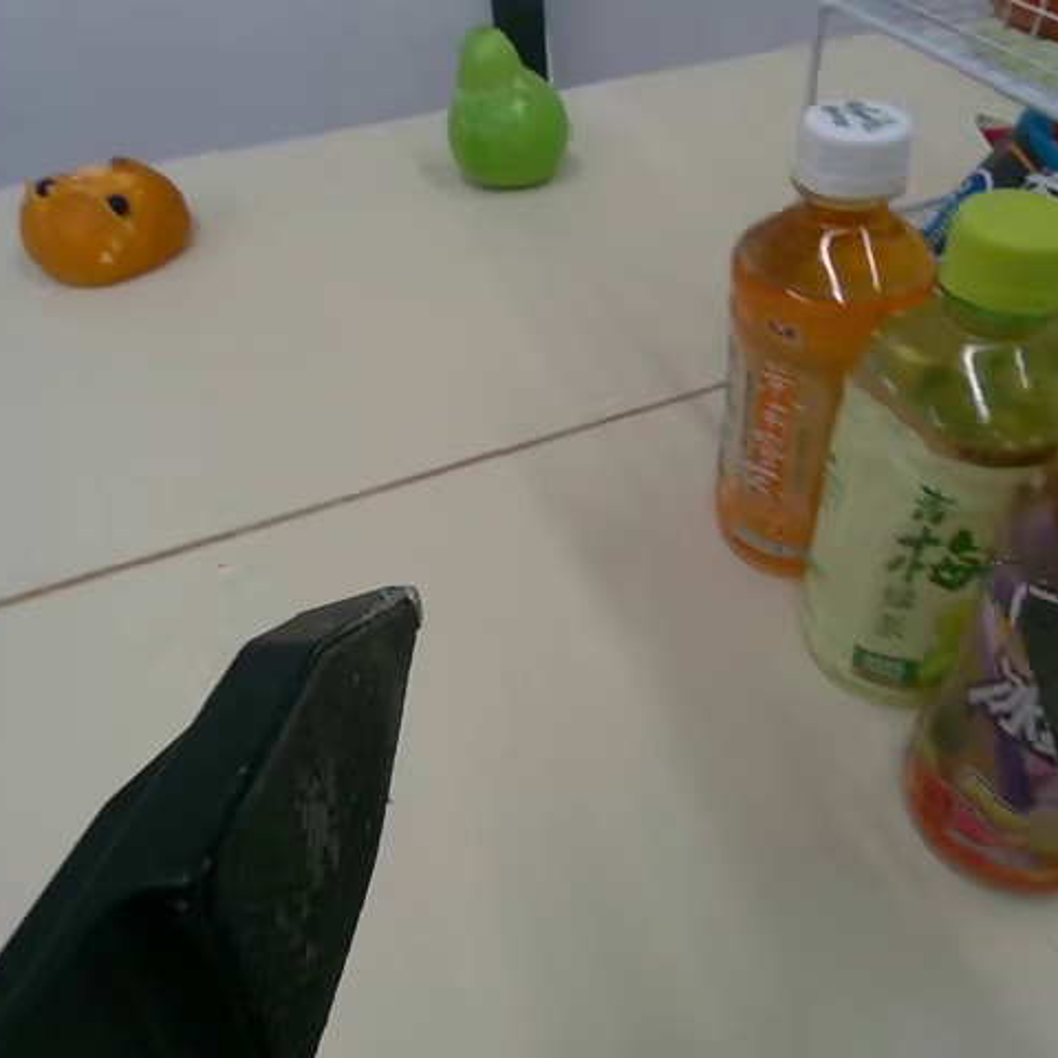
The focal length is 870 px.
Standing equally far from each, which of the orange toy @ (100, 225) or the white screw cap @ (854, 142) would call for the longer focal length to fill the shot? the white screw cap
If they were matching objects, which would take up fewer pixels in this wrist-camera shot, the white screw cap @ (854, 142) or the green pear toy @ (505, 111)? the green pear toy
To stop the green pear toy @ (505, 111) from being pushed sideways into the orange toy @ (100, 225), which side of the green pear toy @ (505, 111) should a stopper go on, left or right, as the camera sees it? left
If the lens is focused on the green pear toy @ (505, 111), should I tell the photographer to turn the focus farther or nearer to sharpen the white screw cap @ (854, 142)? nearer
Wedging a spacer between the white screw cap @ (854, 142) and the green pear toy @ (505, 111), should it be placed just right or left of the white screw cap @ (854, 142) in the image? left
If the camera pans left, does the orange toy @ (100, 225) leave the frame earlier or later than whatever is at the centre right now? later
